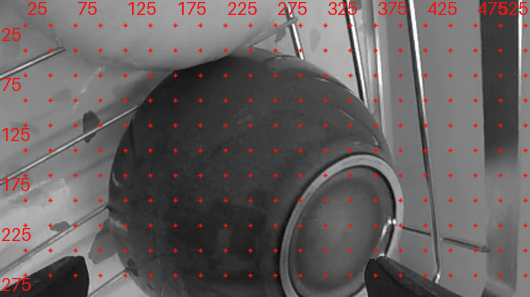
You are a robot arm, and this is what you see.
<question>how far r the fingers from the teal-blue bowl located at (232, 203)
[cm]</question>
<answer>~2.1 cm</answer>
